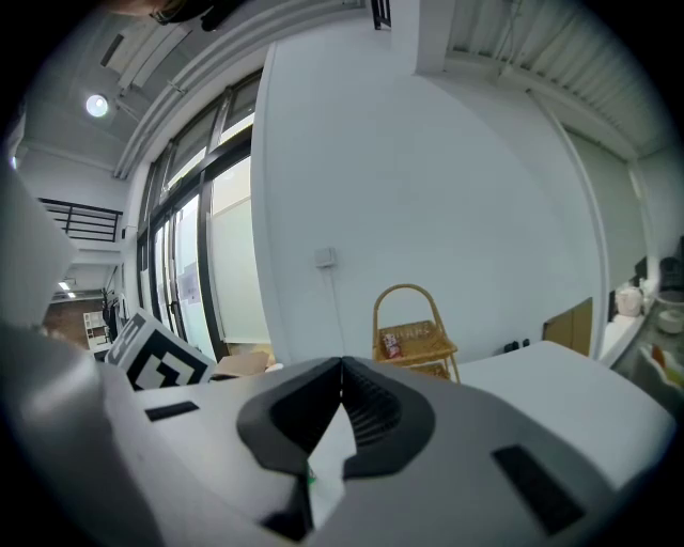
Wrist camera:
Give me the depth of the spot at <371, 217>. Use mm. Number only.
669

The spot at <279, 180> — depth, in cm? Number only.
76

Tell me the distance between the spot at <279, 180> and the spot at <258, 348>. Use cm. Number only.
128

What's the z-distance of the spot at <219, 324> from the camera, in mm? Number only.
1262

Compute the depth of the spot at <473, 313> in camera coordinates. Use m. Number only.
0.58

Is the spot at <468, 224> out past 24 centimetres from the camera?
Yes

